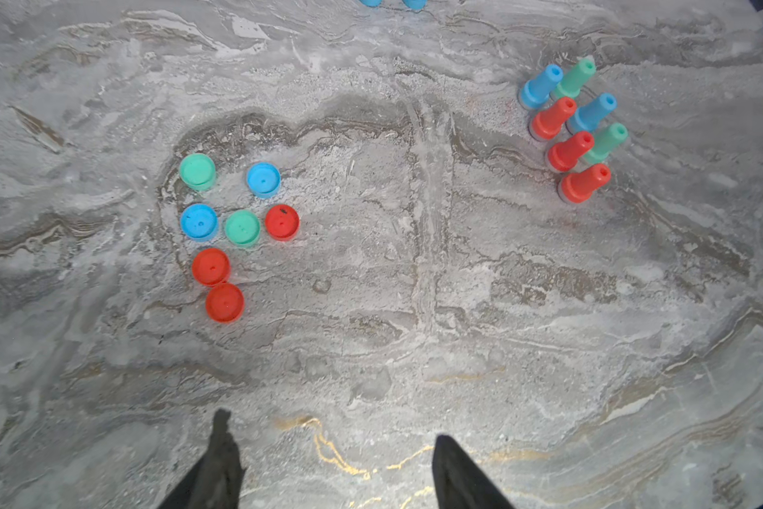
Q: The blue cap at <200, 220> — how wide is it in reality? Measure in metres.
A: Edge to edge, the blue cap at <200, 220> spans 0.027 metres.
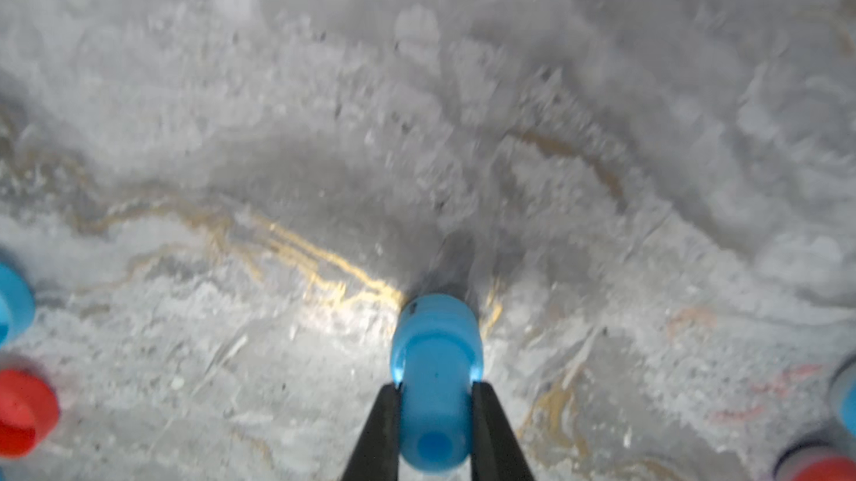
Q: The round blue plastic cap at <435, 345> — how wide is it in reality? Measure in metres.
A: Edge to edge, the round blue plastic cap at <435, 345> spans 0.017 metres.
